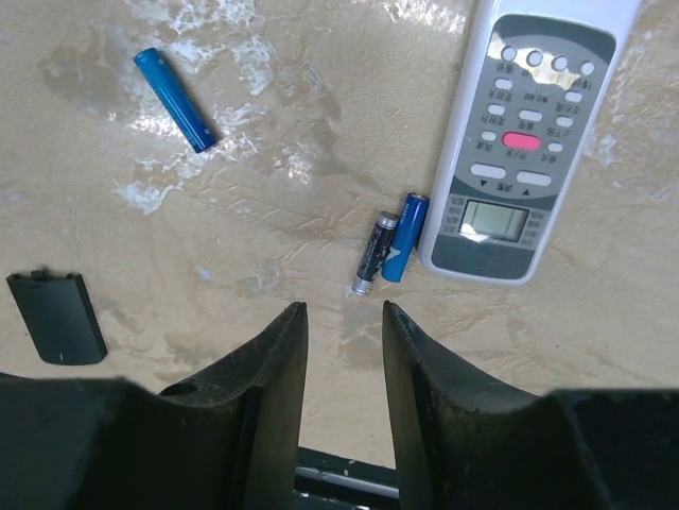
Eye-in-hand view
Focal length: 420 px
From the small black back cover at 55,307, the spot where the white remote at 541,61 is lies, in the camera's frame, 22.6 cm right, 9.7 cm up and 7.2 cm back.
In this photo, the way the blue battery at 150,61 must go, left or right, to reach the white remote is right.
In image terms, the vertical direction the small black back cover at 55,307 must move to reach the blue battery is up.
